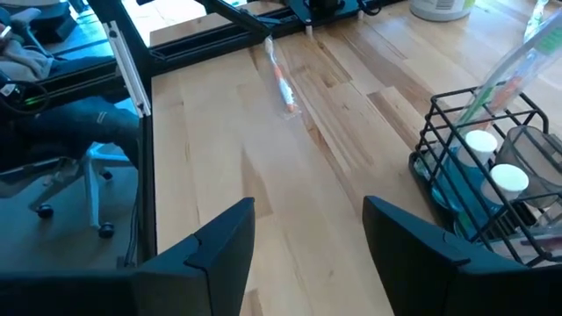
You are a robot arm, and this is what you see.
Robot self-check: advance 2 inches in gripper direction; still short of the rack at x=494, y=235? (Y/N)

Y

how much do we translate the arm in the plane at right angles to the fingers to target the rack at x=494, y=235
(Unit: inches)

I'd say 5.9 inches right and 3.1 inches down.

